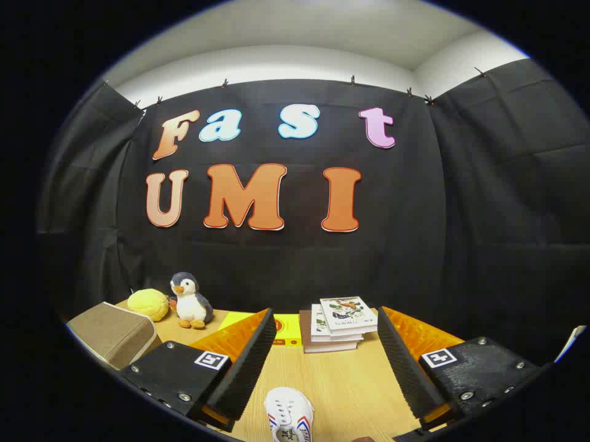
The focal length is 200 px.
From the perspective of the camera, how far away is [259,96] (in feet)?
2.91

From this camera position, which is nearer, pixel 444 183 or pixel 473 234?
pixel 473 234

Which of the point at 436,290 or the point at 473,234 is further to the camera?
the point at 436,290

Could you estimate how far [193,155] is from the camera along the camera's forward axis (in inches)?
34.98

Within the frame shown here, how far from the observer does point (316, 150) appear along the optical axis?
33.67 inches

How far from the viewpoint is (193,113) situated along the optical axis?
916mm

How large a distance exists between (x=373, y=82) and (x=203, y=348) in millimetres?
1458

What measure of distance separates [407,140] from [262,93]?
0.83m

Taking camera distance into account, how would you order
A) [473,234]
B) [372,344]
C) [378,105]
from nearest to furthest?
[372,344] < [473,234] < [378,105]

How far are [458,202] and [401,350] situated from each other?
98.2cm

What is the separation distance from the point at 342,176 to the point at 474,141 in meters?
0.72

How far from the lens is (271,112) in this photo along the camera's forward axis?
0.88 meters

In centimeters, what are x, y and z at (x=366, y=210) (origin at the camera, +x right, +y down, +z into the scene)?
(30.9, -5.3, 83.6)

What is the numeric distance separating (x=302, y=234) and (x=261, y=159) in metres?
0.42

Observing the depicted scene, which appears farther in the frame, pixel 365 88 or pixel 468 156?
pixel 365 88

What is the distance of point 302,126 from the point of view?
0.86 meters

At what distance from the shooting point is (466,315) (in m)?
0.58

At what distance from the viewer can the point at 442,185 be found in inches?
31.19

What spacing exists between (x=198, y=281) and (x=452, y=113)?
5.478 feet

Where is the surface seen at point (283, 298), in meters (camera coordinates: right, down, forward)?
(-0.063, 0.391, 0.832)

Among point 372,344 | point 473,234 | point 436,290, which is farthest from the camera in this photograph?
point 436,290

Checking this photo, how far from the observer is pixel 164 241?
0.89 meters

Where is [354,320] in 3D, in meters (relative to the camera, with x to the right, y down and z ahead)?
(0.157, 0.320, 0.483)
